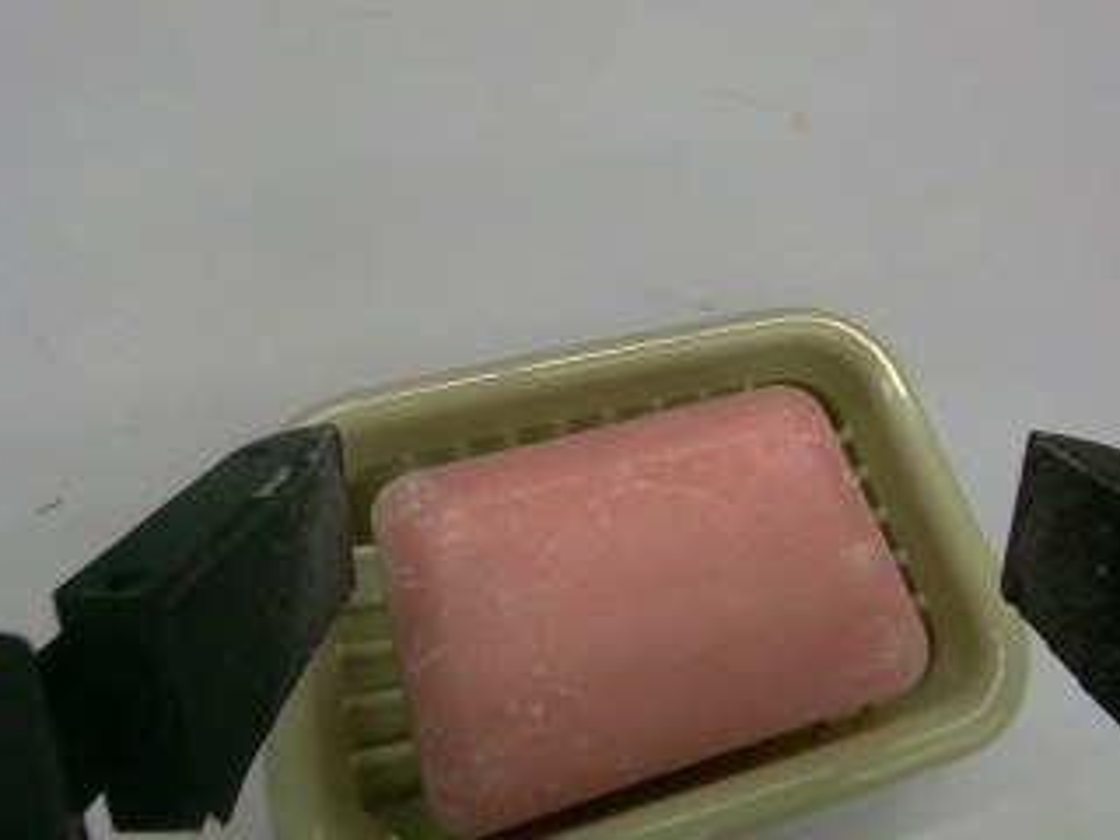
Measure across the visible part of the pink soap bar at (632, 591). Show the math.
True size: about 7.3 cm
Edge pixels: (404, 668), (869, 513)
Size in pixels = sqrt((869 - 404)^2 + (668 - 513)^2) = 490 px
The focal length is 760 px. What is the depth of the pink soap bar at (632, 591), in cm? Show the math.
Depth = focal length * true size / size in pixels = 760 * 7.3 / 490 = 11.3 cm
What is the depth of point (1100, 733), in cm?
15.2
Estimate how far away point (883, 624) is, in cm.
11.2
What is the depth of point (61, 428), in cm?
16.0
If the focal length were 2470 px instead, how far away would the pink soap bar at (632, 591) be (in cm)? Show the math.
Depth = focal length * true size / size in pixels = 2470 * 7.3 / 490 = 36.8 cm
